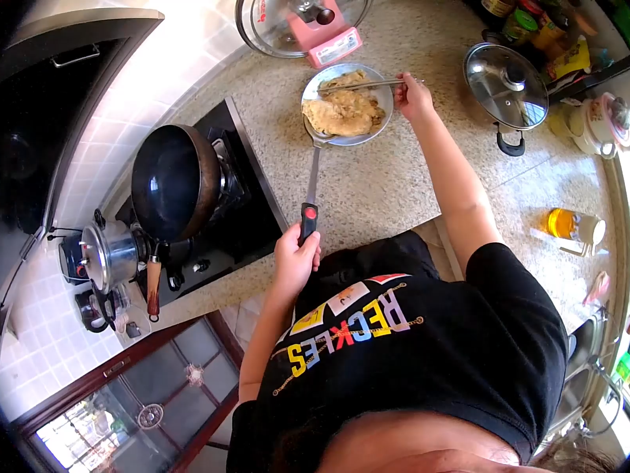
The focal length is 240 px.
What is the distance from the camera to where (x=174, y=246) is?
2.736ft

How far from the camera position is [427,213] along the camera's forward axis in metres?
0.495

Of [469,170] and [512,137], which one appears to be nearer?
[469,170]

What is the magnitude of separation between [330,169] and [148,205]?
487 millimetres

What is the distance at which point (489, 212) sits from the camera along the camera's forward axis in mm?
295

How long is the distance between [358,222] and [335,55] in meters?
0.418

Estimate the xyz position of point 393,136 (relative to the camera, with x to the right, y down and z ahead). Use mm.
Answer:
(172, -223, 491)

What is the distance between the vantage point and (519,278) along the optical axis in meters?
0.186

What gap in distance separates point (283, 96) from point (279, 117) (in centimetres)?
5.9

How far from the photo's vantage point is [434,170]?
363 millimetres

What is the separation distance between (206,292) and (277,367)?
56.4 cm

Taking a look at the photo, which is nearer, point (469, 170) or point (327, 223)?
point (469, 170)

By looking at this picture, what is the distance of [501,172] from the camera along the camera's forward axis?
0.425 m

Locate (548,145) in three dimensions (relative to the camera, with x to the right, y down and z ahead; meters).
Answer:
(0.587, -0.230, 0.363)

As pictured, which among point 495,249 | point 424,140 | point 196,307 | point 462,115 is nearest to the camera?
point 495,249

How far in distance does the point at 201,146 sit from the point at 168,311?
2.294ft

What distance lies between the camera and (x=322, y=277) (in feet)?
1.345

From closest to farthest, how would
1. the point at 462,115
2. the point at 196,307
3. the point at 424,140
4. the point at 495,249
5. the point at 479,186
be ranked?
the point at 495,249, the point at 479,186, the point at 424,140, the point at 462,115, the point at 196,307

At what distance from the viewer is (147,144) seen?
0.513m

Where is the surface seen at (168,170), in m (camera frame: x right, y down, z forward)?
(-0.376, -0.165, 0.523)

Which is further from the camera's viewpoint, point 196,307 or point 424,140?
point 196,307

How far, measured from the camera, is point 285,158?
22.23 inches

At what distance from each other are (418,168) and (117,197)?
1230 millimetres
